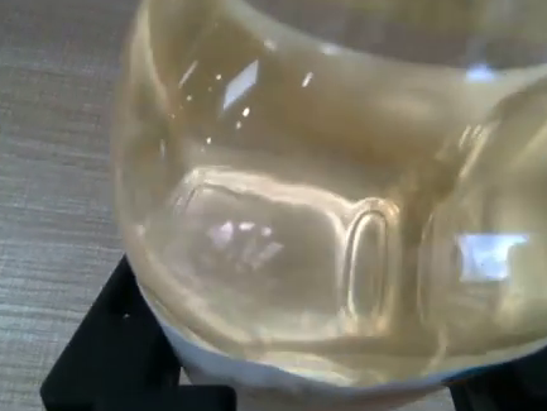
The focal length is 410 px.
camera to the point at x=113, y=65 distance pls
(in centimeters) Number only.
22.3
In terms of distance from the camera, does the point at x=65, y=4 exceed the point at x=22, y=187?
Yes
the depth at the point at x=41, y=55, in centimeters? Number only.
21.5
quick check: the point at x=20, y=211 or the point at x=129, y=6 closer to cam?
point at x=20, y=211
What's the 3D distance the point at x=65, y=4 to the point at x=48, y=204, in centimeters? Number only.
12.7
Need depth of the point at x=48, y=204 from the camera. (in centimeters) Number only.
18.3
